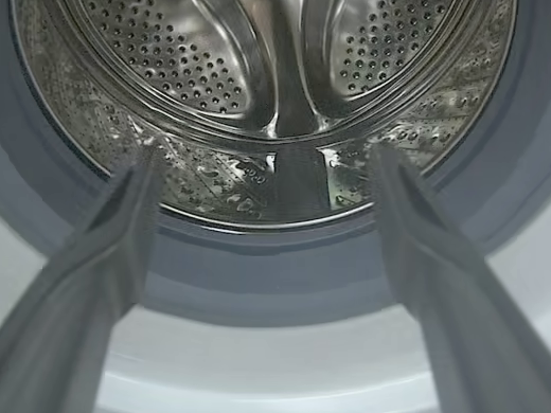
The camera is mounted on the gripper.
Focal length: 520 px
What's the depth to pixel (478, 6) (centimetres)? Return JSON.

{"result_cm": 60.4}

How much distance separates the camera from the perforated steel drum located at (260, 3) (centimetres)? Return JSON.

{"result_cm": 60.5}

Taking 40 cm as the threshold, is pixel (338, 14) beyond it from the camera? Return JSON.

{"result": true}

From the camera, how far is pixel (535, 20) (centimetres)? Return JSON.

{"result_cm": 25.7}

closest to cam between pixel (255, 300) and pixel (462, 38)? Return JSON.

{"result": "pixel (255, 300)"}

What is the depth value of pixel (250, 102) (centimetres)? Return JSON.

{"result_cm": 69.6}

